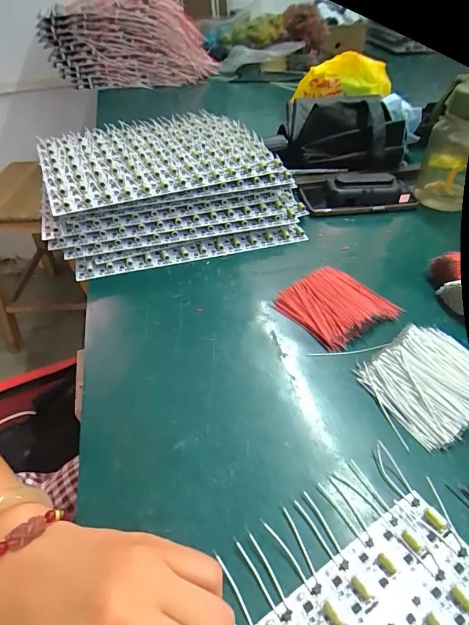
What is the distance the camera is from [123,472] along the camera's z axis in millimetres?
271

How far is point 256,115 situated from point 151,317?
2.369 ft

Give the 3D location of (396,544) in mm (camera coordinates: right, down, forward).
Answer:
(104, 149, 237)

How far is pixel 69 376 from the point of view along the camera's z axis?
0.658 m

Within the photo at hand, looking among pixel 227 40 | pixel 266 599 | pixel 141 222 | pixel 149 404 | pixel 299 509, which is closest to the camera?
pixel 266 599

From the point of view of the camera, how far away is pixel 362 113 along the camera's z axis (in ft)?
1.857

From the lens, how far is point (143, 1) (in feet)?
2.920

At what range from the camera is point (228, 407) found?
1.014ft

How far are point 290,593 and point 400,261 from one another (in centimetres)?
44.4

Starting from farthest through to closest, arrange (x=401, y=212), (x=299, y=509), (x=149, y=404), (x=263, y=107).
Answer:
(x=263, y=107) → (x=401, y=212) → (x=149, y=404) → (x=299, y=509)

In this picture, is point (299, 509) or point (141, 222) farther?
point (141, 222)

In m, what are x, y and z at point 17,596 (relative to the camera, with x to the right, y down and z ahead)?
(-0.095, 0.125, 0.163)

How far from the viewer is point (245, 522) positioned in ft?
0.804

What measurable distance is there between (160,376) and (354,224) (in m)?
0.356

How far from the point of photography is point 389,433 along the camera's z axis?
0.961ft

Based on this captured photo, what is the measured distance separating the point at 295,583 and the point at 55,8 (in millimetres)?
1274

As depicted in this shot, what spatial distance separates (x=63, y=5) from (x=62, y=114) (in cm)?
28.5

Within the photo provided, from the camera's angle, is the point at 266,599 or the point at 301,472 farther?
the point at 301,472

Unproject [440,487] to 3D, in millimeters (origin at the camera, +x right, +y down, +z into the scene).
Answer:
(147, 124, 264)

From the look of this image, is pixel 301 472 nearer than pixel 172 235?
Yes

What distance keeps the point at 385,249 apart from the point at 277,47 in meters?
0.660

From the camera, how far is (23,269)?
5.126 feet

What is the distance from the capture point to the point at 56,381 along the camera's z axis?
65.5 centimetres
